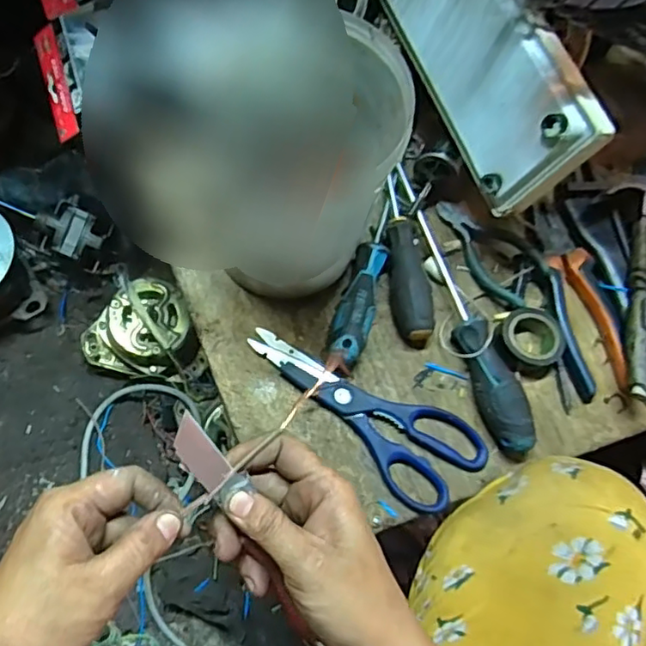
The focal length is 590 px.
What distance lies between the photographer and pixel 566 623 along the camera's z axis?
1.295 feet

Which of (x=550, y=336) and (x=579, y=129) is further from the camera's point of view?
(x=550, y=336)

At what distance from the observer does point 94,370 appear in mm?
769

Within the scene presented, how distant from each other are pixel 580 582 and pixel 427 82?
1.348 ft

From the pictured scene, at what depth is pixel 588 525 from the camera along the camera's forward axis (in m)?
0.415

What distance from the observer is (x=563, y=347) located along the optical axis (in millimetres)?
543

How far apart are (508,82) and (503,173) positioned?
2.57 inches

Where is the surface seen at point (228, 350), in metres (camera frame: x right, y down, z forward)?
(-0.084, 0.025, 0.500)

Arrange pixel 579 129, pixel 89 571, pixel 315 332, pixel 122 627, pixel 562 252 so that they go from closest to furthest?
pixel 89 571, pixel 579 129, pixel 315 332, pixel 562 252, pixel 122 627

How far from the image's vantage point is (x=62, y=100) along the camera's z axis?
55.7 cm

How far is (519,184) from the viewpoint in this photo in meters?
0.494

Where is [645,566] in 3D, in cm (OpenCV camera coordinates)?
(20.4, 16.1, 41.3)

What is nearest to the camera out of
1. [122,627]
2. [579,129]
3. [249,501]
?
[249,501]

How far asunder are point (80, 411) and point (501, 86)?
591 mm

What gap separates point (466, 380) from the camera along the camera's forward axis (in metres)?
0.525

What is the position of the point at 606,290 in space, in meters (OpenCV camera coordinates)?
(0.238, -0.024, 0.574)

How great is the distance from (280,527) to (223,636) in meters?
0.513

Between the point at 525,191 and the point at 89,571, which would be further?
the point at 525,191

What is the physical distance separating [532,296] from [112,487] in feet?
1.391

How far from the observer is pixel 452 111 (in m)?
0.537

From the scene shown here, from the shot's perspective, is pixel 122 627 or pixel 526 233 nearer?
pixel 526 233

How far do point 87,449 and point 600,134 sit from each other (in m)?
0.638

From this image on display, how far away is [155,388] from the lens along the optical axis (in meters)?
0.762
